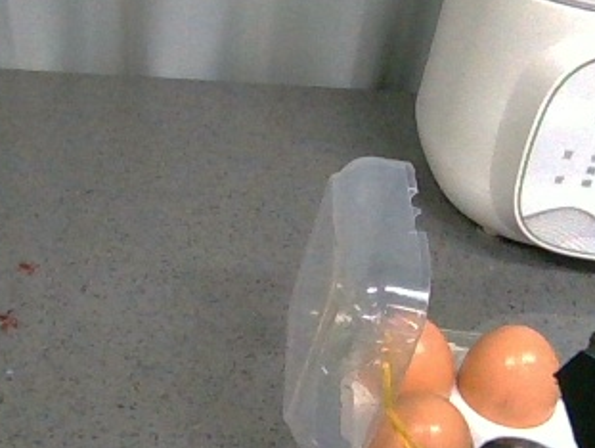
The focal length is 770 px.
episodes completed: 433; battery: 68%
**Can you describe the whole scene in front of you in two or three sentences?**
I'm looking down at a speckled grey surface with an open, clear plastic carton of brown eggs near the bottom. A rounded white appliance stands at the upper right, and a pale, ridged backdrop runs along the top. There are a couple of small red marks on the surface at the left.

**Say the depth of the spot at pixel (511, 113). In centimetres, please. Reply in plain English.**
About 45.4 centimeters.

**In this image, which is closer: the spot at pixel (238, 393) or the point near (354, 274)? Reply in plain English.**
That's the point near (354, 274).

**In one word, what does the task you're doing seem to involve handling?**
Eggs

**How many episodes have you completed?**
433 episodes

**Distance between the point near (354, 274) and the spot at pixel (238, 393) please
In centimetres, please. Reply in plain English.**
About 14.4 centimeters, straight-line.

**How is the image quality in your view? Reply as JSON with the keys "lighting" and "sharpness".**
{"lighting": "adequate", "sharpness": "slightly soft and grainy"}

